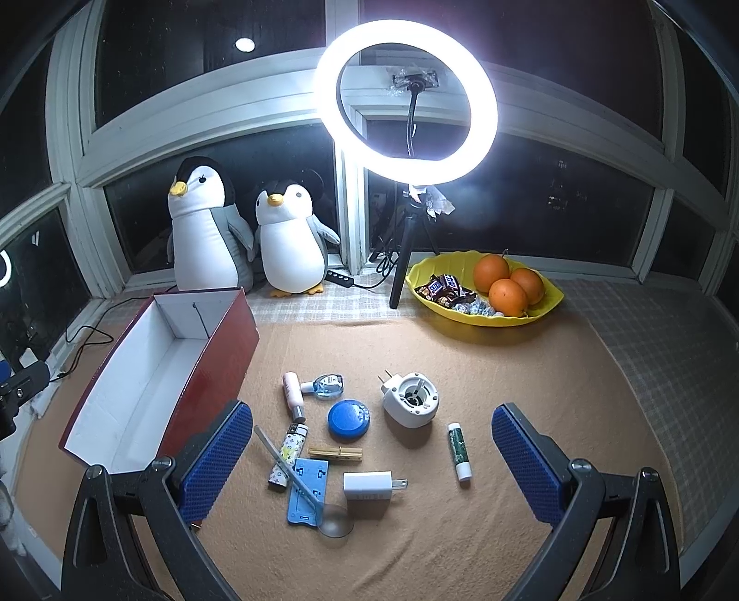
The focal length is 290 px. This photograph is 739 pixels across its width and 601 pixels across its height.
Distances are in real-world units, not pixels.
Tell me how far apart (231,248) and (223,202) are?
0.300 feet

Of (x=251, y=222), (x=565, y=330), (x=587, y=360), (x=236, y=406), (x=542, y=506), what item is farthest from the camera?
(x=251, y=222)

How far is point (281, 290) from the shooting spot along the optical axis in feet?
1.791

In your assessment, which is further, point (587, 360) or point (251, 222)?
point (251, 222)

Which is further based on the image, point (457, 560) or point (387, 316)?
point (387, 316)

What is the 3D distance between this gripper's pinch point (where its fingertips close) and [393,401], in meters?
0.191

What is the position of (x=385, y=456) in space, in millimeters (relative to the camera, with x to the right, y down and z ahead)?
(17, 155, 303)

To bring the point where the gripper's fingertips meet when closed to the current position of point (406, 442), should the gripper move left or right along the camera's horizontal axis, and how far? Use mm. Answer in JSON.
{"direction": "right", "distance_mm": 41}

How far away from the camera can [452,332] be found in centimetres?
46.3

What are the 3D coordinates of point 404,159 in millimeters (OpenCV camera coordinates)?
(51, -244, 380)

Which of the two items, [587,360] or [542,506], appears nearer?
[542,506]

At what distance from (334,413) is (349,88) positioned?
0.495m

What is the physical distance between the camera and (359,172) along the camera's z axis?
477 millimetres

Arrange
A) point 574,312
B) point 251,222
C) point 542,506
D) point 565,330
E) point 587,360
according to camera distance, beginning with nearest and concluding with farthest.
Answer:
point 542,506 → point 587,360 → point 565,330 → point 574,312 → point 251,222

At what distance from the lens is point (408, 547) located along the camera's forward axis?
0.719 feet

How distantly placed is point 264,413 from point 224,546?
0.612 ft

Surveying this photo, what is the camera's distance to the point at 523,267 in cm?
49.3

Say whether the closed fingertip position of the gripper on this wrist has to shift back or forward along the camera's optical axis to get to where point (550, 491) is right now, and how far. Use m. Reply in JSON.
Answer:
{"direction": "back", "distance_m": 0.069}

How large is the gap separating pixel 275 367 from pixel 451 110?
52.1cm

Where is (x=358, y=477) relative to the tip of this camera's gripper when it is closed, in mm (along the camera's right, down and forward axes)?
(-13, 117, 124)

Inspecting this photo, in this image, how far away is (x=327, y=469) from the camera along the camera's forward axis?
0.929ft

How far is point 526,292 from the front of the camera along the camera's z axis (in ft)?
1.491

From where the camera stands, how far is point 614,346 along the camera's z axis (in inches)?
16.44

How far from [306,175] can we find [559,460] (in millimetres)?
592

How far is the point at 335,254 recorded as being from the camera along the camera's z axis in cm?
62.8

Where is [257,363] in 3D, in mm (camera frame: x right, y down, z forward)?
(-175, 65, 414)

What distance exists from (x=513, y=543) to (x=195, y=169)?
726 mm
